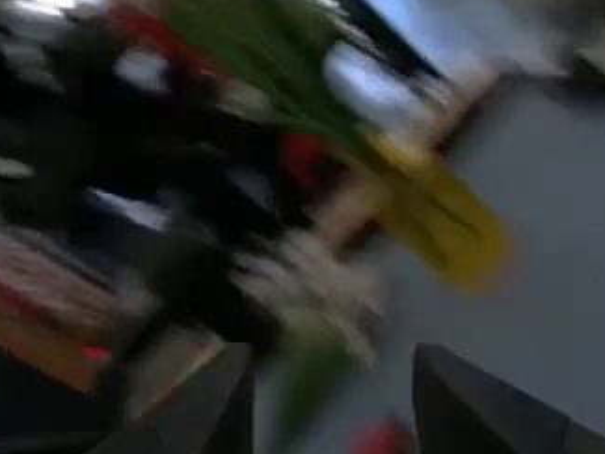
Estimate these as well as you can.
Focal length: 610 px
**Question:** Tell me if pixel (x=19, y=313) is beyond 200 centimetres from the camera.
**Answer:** Yes.

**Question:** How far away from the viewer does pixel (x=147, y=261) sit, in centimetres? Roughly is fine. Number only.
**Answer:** 59

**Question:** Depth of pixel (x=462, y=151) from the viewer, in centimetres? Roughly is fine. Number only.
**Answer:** 62

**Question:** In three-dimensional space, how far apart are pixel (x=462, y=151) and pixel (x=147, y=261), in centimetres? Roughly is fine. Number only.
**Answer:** 33

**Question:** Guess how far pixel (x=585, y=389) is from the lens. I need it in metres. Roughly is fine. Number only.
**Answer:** 0.31

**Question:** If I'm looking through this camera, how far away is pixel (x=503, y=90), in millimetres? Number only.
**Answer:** 620

